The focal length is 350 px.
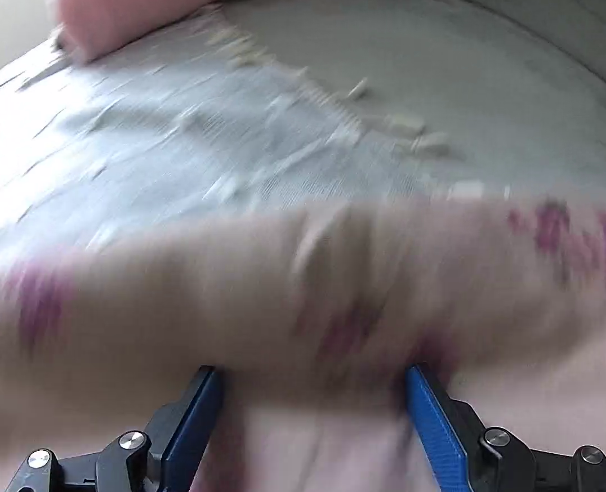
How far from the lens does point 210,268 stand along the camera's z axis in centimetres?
10.4

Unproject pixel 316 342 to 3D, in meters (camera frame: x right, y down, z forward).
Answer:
(0.004, 0.029, 0.103)

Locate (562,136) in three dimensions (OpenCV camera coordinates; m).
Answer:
(0.167, -0.077, 0.171)

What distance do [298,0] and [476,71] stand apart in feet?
0.862

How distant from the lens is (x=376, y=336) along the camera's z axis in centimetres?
10.4

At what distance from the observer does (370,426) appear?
0.321 feet

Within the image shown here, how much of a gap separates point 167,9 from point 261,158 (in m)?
0.425

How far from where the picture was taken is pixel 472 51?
23.8 cm

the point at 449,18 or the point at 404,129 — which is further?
the point at 449,18

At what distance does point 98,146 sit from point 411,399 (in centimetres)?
23.5

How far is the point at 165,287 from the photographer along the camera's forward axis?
0.103 m

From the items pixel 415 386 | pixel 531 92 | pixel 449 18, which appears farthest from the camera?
pixel 449 18

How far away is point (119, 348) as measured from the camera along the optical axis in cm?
10.3

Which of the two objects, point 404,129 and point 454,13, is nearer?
point 404,129

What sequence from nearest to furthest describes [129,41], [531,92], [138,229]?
[138,229] → [531,92] → [129,41]

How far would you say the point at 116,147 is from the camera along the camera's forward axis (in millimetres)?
197

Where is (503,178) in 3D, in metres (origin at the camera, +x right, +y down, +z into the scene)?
(0.100, -0.037, 0.152)

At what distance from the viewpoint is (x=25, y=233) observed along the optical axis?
16.2cm

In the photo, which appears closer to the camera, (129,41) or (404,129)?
(404,129)

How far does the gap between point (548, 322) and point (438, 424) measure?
0.198 ft

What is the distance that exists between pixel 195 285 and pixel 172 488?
60 millimetres

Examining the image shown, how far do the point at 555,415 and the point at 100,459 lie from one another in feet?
0.451

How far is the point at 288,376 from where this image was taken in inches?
4.15
